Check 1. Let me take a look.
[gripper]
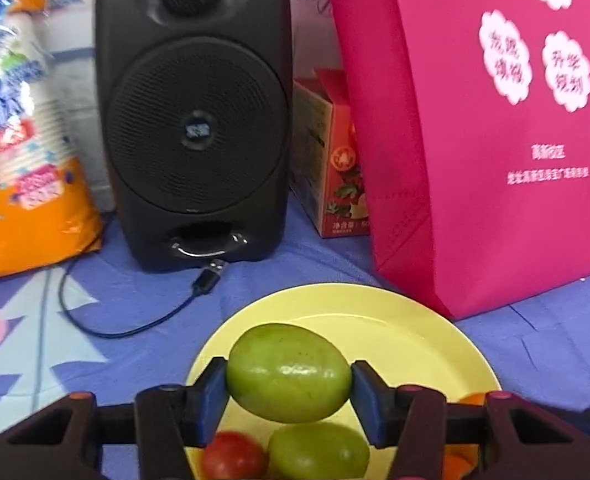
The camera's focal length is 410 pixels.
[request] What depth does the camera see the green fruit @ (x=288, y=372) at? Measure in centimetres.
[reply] 13.1 centimeters.
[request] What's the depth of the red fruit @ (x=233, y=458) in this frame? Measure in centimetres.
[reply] 17.0 centimeters.
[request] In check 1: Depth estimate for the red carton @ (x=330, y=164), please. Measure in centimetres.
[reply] 31.1 centimeters.
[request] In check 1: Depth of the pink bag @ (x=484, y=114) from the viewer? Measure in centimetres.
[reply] 25.1 centimeters.
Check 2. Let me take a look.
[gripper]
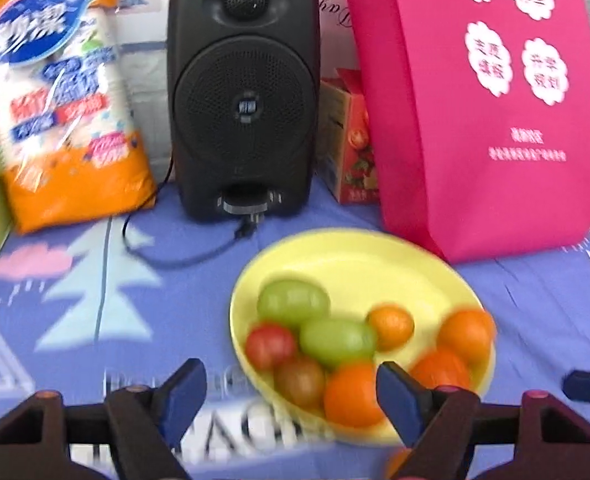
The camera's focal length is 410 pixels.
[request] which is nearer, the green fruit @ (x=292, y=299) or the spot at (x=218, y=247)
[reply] The green fruit @ (x=292, y=299).
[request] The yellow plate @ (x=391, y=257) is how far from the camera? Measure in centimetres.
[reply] 34.1 centimeters.
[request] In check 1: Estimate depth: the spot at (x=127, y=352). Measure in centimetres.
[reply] 24.1 centimeters.
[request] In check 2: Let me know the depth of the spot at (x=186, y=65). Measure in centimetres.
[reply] 30.3 centimeters.
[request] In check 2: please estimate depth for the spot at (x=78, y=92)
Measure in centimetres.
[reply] 31.9 centimeters.
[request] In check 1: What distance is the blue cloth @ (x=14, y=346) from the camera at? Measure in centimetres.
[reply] 23.0 centimeters.
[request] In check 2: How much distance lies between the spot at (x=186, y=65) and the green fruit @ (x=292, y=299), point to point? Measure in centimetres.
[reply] 20.3 centimeters.
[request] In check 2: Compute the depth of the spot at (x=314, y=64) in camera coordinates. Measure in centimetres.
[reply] 32.8 centimeters.
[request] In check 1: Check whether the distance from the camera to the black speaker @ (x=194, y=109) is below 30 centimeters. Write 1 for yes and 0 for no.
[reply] 1
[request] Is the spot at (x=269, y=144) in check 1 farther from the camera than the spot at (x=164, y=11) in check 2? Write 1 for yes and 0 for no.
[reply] 0
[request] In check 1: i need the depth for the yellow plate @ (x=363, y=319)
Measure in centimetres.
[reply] 27.4 centimeters.
